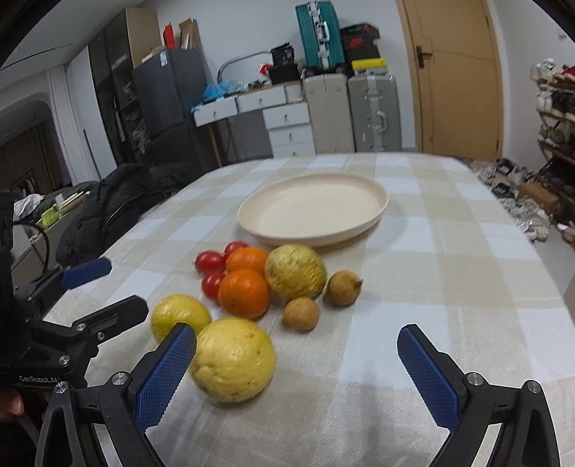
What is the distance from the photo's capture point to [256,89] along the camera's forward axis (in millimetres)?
1773

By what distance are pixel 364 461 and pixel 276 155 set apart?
78.49 inches

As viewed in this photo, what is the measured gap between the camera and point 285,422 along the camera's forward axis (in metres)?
0.11

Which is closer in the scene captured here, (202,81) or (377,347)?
(377,347)

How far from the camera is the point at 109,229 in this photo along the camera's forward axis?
66.1 centimetres

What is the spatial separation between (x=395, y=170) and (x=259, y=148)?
216.5 centimetres

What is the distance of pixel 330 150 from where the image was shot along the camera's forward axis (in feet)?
5.82

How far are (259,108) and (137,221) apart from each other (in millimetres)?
1397

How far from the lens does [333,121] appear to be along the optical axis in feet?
5.38

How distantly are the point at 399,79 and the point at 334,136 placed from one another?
985 millimetres

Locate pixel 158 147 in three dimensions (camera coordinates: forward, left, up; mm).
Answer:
(2187, 1334, 923)

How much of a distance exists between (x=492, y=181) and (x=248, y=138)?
224.8 centimetres

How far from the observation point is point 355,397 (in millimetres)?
120

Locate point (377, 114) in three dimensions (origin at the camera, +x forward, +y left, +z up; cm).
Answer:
(149.2, -61.9, 85.5)

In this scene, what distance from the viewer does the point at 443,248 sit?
219mm

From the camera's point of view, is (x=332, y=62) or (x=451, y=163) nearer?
(x=451, y=163)

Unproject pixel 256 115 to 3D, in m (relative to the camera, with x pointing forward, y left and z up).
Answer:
(2.204, 0.314, 1.172)

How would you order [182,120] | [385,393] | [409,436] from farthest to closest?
[182,120], [385,393], [409,436]

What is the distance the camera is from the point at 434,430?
0.09 m

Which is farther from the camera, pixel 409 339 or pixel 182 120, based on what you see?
pixel 182 120

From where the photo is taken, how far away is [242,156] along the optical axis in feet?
8.21

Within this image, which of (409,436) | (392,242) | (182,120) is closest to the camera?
(409,436)

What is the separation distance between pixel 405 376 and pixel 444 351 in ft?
0.12
